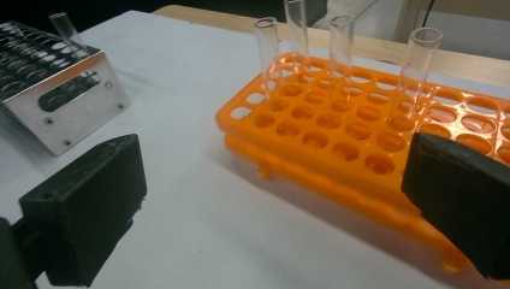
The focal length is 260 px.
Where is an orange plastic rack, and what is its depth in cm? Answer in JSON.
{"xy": [337, 151], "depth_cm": 18.2}
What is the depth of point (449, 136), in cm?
17.9
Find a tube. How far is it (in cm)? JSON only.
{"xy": [426, 36], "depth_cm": 14.4}
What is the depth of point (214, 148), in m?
0.262
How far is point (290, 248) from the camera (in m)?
0.185
